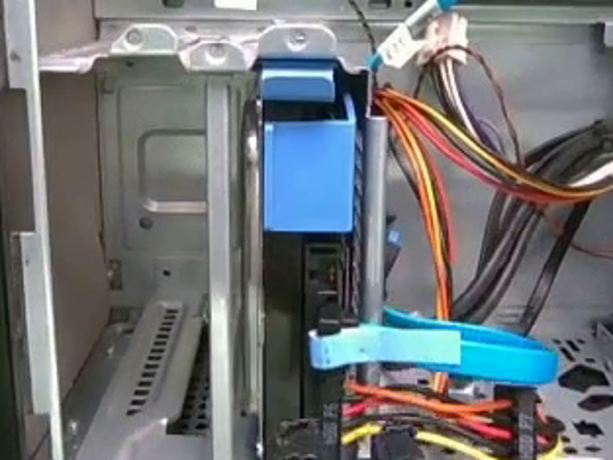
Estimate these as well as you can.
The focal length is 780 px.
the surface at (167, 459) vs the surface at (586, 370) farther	The surface at (586, 370).
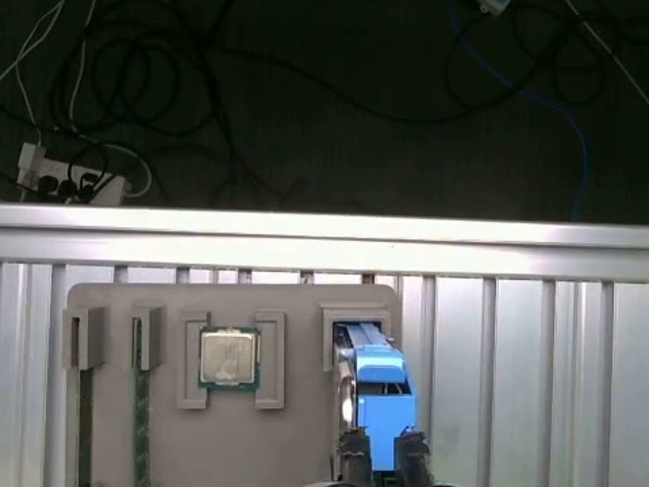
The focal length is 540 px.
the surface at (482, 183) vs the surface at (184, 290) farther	The surface at (482, 183).
